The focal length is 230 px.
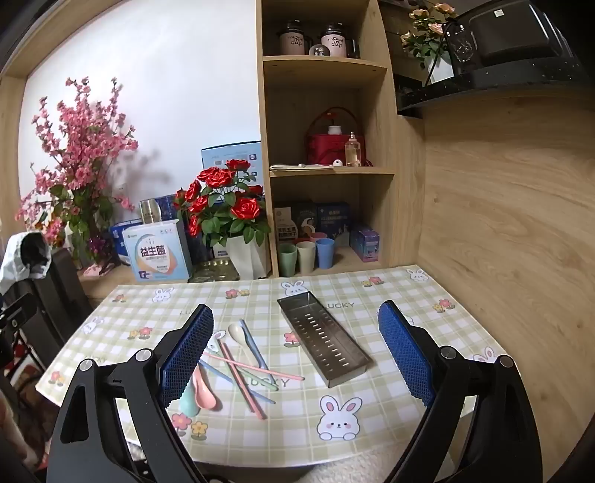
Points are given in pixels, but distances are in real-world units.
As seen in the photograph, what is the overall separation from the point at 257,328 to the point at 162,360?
50.2 cm

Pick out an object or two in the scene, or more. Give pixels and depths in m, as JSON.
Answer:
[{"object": "table", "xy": [372, 427], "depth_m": 0.274}, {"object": "long metal tray", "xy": [324, 341], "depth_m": 0.487}, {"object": "bottom shelf", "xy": [338, 265], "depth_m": 0.892}]

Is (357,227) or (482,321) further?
(357,227)

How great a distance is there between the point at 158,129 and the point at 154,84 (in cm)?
26.3

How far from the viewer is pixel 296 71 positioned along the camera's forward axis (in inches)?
24.44

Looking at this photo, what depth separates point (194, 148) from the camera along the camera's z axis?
0.934 m

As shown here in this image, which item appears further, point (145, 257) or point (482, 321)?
point (145, 257)

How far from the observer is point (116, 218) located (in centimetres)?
100.7

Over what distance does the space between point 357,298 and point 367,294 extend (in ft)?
0.120

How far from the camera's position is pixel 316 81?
71.9 cm

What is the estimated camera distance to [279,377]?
39.9 cm

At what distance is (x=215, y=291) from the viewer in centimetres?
71.8

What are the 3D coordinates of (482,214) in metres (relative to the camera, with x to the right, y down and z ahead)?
(0.489, -0.083, 0.441)

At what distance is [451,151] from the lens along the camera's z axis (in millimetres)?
518

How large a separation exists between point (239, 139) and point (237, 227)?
51.6 centimetres

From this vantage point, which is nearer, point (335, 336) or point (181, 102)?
point (335, 336)

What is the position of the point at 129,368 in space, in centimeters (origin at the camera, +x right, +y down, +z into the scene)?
(-5.9, 4.4, 5.8)

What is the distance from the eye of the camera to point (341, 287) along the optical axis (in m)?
0.701
